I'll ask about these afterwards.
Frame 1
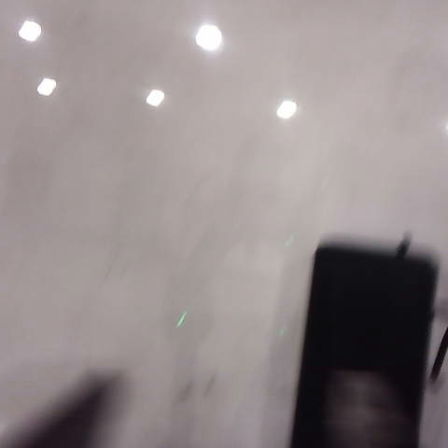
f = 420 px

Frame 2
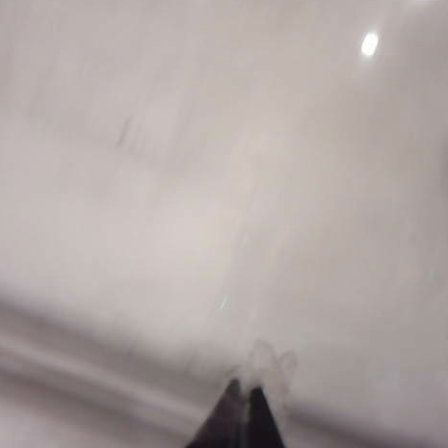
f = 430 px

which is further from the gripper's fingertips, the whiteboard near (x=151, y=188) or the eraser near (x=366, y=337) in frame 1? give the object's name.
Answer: the whiteboard
